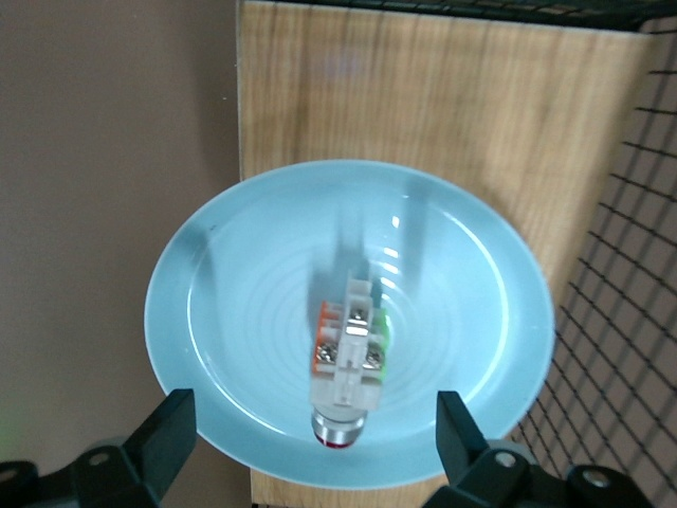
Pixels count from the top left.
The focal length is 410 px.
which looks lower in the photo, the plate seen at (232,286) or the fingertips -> The fingertips
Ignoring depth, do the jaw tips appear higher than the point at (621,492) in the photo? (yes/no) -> Yes
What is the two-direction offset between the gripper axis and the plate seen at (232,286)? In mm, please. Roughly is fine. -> 42 to the left, then 46 up
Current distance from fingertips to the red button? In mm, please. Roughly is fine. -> 27
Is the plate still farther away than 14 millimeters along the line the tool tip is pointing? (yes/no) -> Yes
